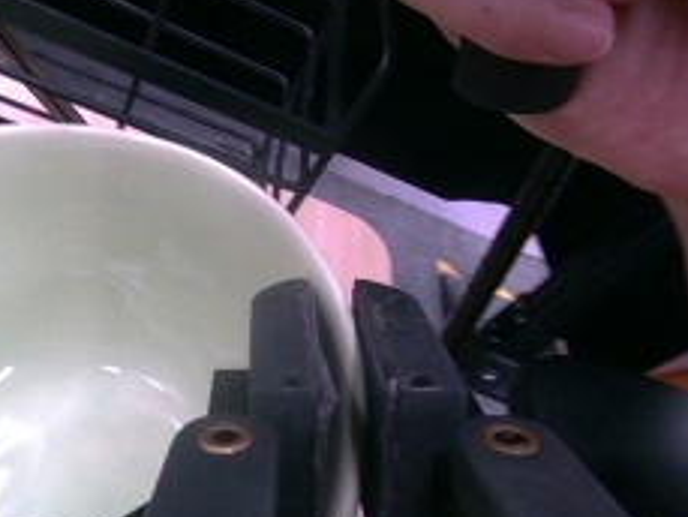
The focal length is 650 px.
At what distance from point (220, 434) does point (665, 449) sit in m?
0.272

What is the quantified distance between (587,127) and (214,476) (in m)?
0.113

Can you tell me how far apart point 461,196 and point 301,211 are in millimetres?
1195

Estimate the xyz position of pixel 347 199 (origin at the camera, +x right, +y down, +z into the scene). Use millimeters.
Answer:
(2, -131, 1497)

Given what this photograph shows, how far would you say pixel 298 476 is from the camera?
7.4 centimetres

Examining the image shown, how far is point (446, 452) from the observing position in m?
0.075

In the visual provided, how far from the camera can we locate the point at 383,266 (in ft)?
1.148

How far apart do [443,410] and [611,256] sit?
1.176 meters

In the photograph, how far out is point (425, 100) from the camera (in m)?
1.310

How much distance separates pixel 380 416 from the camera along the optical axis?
0.077 metres

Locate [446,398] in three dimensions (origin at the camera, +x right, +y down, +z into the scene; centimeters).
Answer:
(1.1, 1.6, 7.4)

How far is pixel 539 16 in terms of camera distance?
112mm

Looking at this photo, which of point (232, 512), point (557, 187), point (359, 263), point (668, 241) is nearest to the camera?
point (232, 512)

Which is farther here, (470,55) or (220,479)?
(470,55)

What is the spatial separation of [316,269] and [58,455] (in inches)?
3.62

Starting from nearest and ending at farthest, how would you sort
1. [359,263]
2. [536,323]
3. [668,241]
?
[359,263]
[668,241]
[536,323]

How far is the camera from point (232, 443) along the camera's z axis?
66mm

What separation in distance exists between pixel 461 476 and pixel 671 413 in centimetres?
27.6

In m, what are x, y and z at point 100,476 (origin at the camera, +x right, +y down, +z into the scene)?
(-0.060, 0.054, 0.153)

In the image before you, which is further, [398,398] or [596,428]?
[596,428]

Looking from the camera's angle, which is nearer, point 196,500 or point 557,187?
point 196,500

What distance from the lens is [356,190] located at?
5.049 ft

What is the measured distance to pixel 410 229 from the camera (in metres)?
1.556
